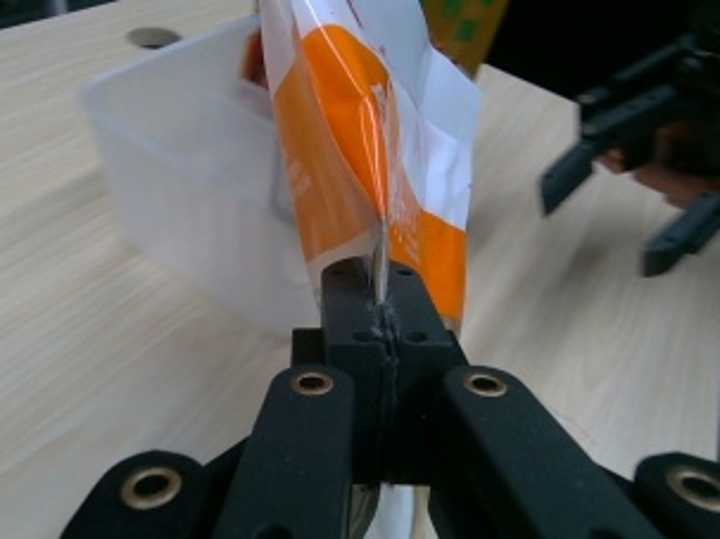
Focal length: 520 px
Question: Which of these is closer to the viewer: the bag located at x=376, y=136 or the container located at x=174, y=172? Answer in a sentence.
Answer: That would be the bag.

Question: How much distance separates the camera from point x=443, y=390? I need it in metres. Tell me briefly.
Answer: Around 0.074 metres.

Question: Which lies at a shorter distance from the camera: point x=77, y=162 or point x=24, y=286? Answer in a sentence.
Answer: Point x=24, y=286 is closer to the camera.

